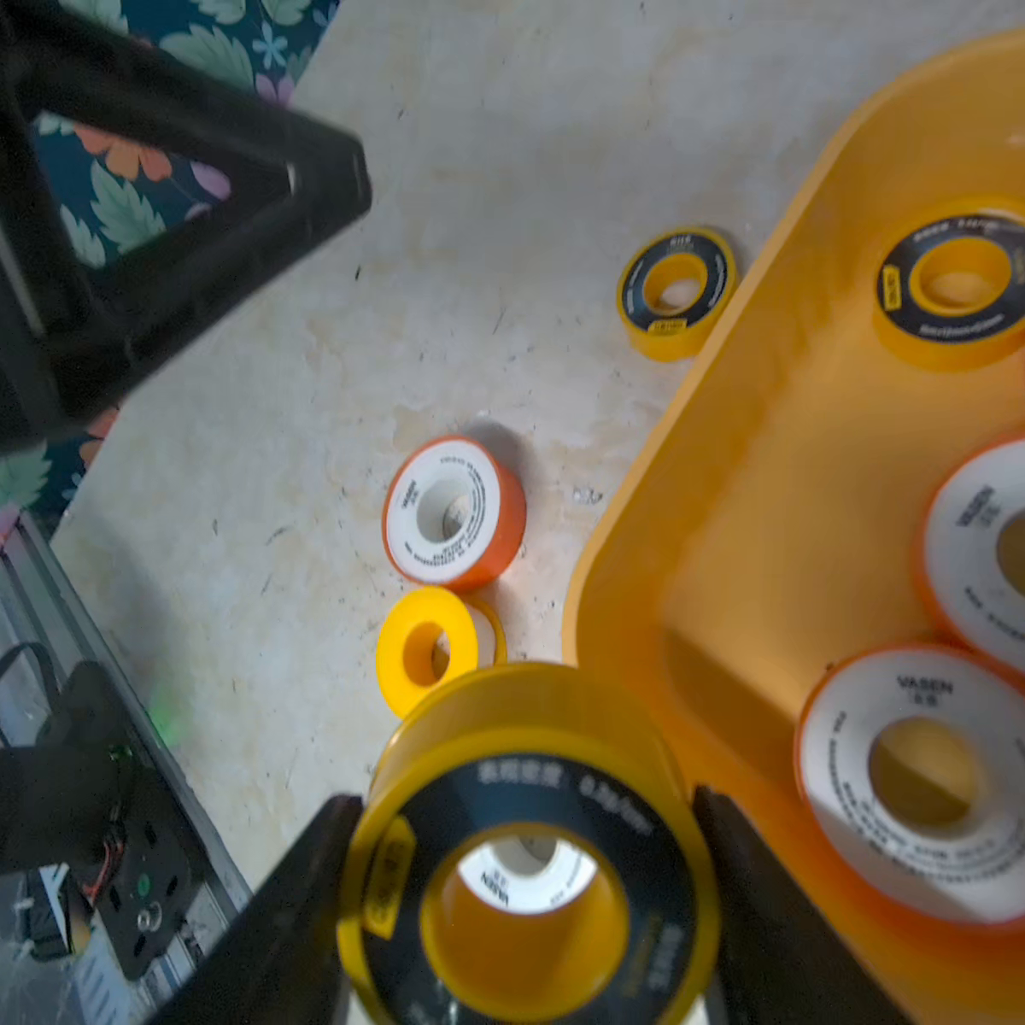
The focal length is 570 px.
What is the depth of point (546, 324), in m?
0.303
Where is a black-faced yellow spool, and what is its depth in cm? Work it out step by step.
Position in the image: (517, 728)
Opposite edges: (354, 833), (703, 833)
Apparent size = 703 − 354 = 349 px
Actual size ≈ 4.6 cm
Distance = focal length × actual size / apparent size = 570 × 4.6 / 349 = 7.5 cm
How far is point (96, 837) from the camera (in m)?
0.332
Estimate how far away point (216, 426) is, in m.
0.423
